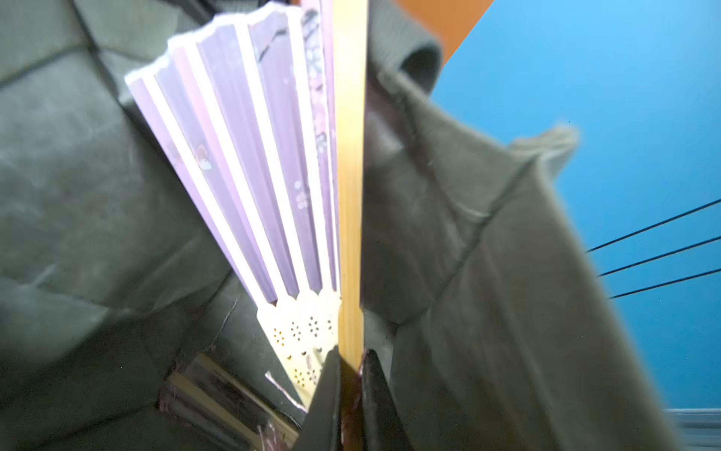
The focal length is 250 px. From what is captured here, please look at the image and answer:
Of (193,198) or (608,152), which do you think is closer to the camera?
(193,198)

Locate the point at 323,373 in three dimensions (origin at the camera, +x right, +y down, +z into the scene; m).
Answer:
(-0.010, 0.045, 0.080)

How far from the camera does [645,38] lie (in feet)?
0.84

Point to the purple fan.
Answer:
(249,164)

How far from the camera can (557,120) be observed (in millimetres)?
322

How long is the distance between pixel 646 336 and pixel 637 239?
0.15 m

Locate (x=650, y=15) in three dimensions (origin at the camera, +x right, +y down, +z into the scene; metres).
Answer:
(0.293, -0.190, 0.249)

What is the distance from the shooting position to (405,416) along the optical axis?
16.9 centimetres

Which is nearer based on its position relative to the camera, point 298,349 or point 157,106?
point 157,106

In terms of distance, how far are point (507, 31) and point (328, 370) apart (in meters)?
0.41

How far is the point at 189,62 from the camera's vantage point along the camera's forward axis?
0.08m

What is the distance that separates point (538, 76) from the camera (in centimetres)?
31.7

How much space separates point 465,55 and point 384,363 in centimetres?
39.2

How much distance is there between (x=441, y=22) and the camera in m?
0.35

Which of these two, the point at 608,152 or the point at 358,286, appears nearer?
the point at 358,286

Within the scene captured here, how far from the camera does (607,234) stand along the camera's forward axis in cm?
33.9

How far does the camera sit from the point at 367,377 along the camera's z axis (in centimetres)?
7.9
